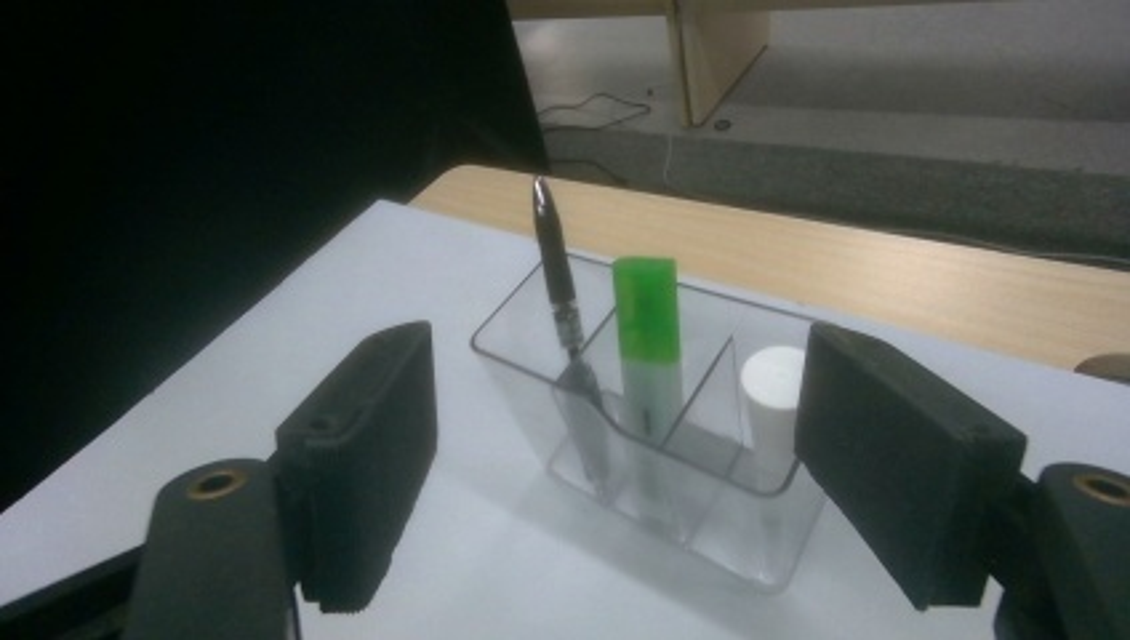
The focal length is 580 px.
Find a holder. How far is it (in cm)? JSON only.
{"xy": [683, 481], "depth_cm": 20.0}
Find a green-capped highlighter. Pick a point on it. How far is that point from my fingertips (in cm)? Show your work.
Where the fingertips would meet: at (610, 354), depth ≈ 11.2 cm
Green-capped highlighter: at (640, 273), depth ≈ 21.9 cm
Ahead = object depth - fingertip depth = 21.9 - 11.2 = 10.7 cm
Right of the fingertips ≈ 2.0 cm
Down from the fingertips ≈ -2.4 cm
Distance = sqrt(ahead^2 + right^2 + down^2) = sqrt(10.7^2 + 2.0^2 + (-2.4)^2) = 11.1 cm
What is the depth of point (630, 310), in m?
0.224
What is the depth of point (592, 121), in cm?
193.3
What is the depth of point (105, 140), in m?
0.819
